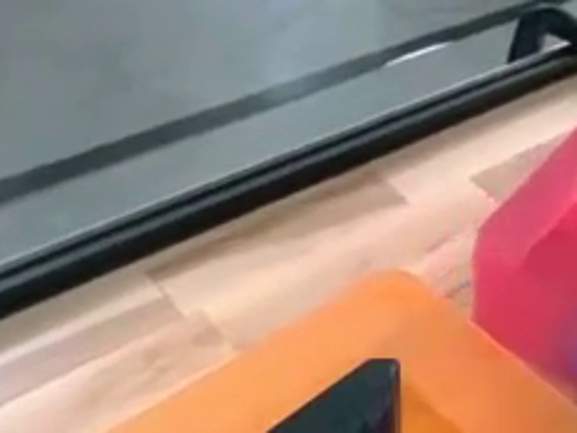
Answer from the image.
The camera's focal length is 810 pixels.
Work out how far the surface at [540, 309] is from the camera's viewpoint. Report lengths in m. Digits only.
0.43
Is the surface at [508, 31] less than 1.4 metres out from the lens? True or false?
False.
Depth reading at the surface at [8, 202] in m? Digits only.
1.91
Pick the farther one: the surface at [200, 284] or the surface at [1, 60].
surface at [1, 60]
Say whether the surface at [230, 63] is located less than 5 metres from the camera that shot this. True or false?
True.
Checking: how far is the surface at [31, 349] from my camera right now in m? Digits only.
0.45
